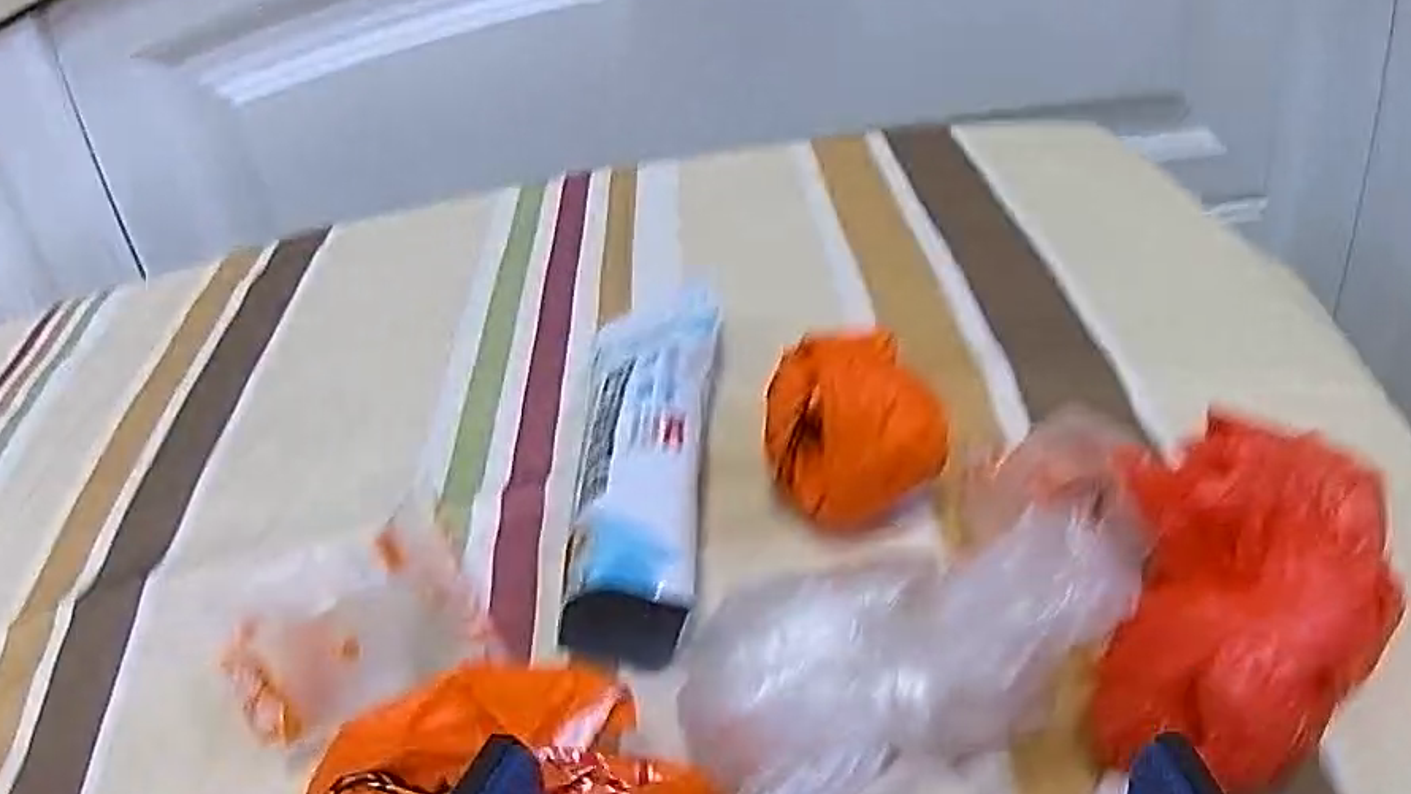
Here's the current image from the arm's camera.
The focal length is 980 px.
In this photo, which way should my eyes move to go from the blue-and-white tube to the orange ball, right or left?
Right.

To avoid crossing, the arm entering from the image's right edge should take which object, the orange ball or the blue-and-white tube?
The orange ball.

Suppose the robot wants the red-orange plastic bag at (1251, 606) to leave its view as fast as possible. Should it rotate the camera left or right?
Left.

